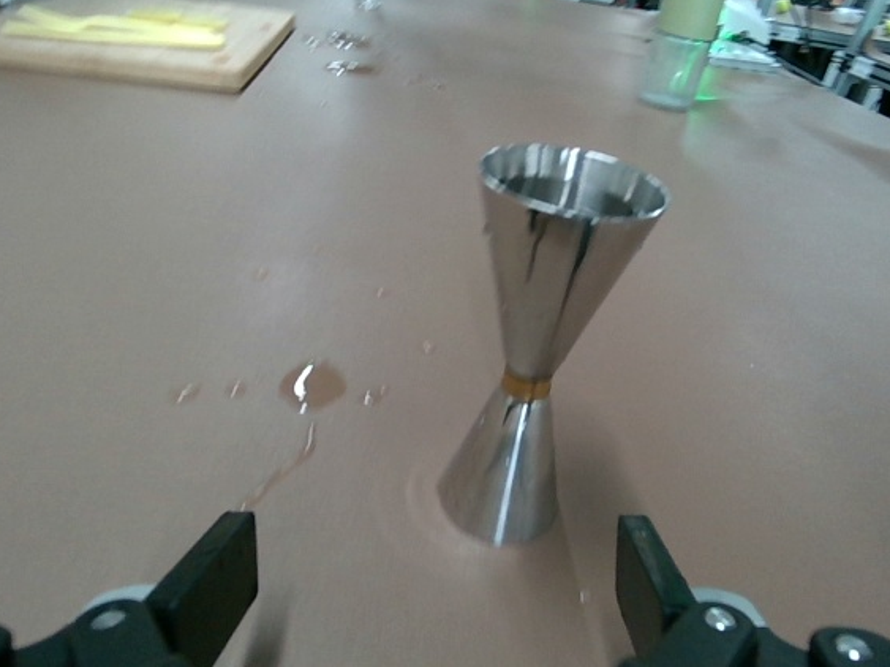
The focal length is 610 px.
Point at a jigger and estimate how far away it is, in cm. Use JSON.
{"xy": [557, 272], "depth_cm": 14.3}
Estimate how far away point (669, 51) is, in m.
0.73
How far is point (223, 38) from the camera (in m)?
0.63
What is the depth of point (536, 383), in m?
0.18
